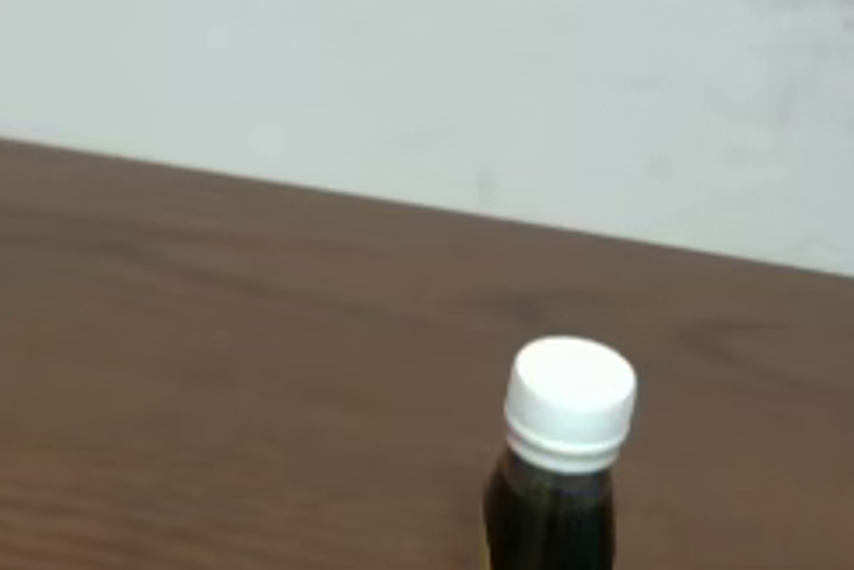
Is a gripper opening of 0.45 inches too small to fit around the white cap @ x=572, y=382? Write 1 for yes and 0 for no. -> 1
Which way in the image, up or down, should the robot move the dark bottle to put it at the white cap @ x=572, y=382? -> up
